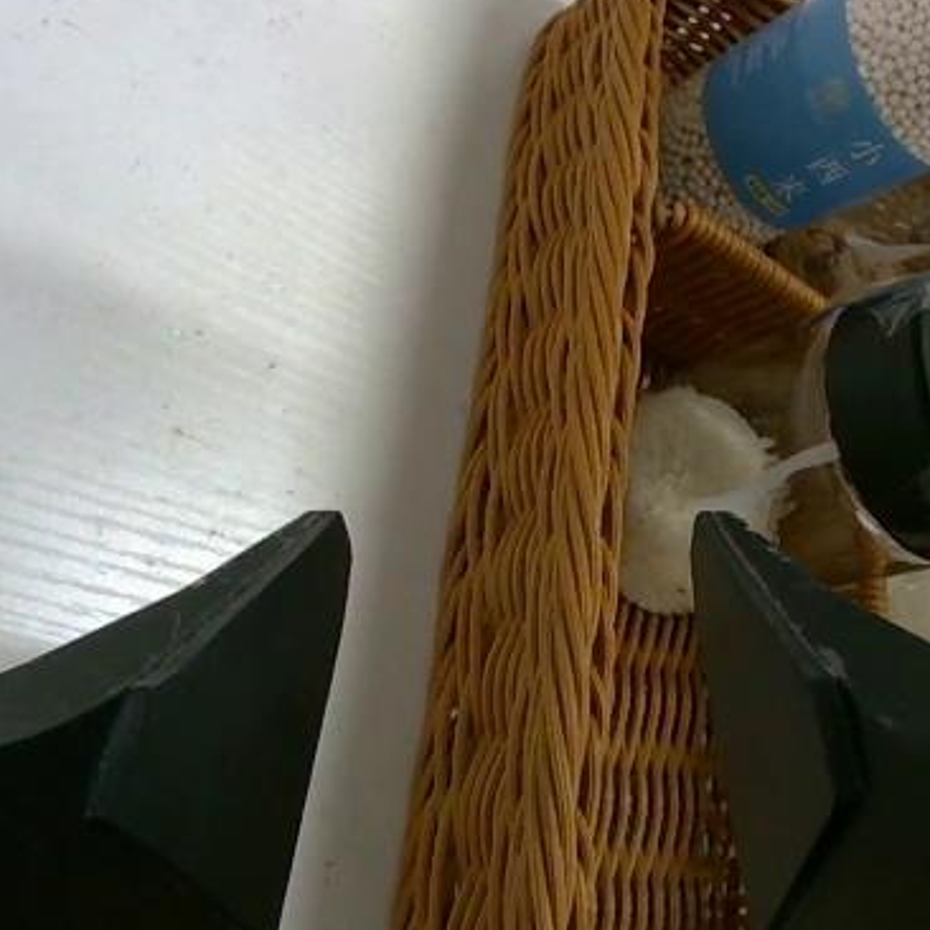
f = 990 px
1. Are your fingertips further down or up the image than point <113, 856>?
up
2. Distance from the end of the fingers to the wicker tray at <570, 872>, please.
0.069 meters
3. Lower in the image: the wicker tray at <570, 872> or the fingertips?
the wicker tray at <570, 872>
